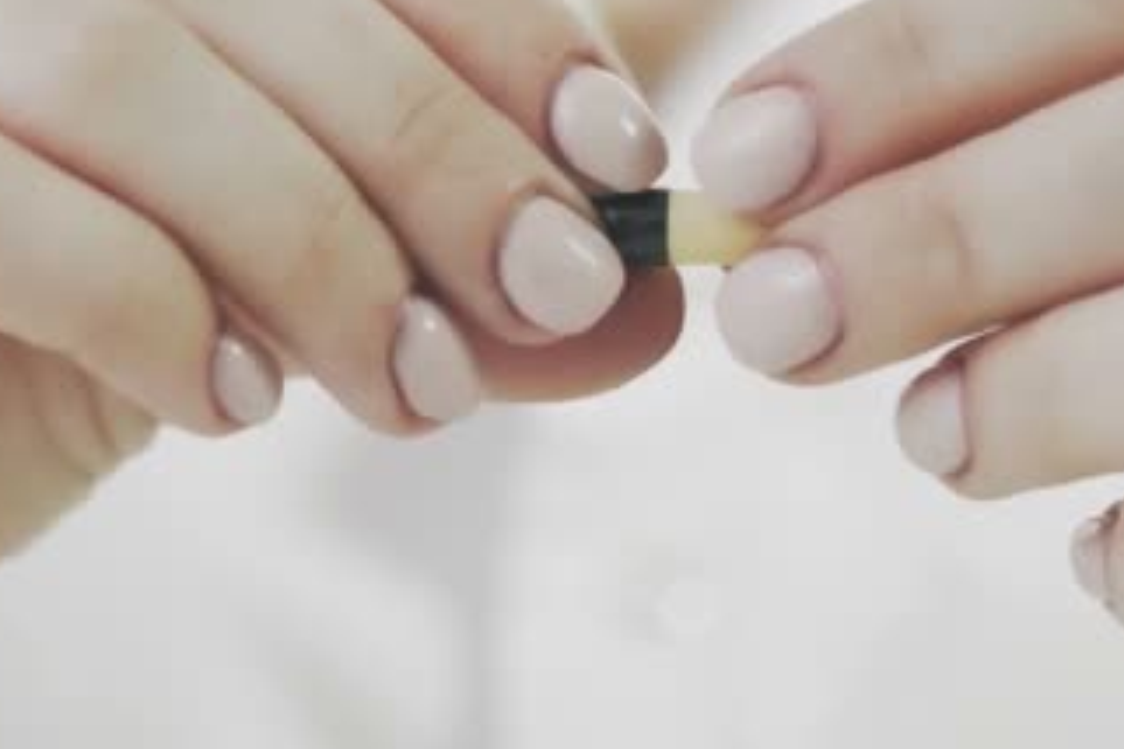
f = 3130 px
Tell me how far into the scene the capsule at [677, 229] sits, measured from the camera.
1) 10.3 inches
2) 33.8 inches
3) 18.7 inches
1
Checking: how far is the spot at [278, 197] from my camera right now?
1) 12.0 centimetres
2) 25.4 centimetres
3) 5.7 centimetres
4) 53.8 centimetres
2
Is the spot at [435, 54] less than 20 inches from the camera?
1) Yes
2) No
1
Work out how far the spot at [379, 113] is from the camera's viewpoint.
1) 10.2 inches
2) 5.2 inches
1
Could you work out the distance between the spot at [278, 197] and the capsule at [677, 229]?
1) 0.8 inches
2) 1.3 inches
2
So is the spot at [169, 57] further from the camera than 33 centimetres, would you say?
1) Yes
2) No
2
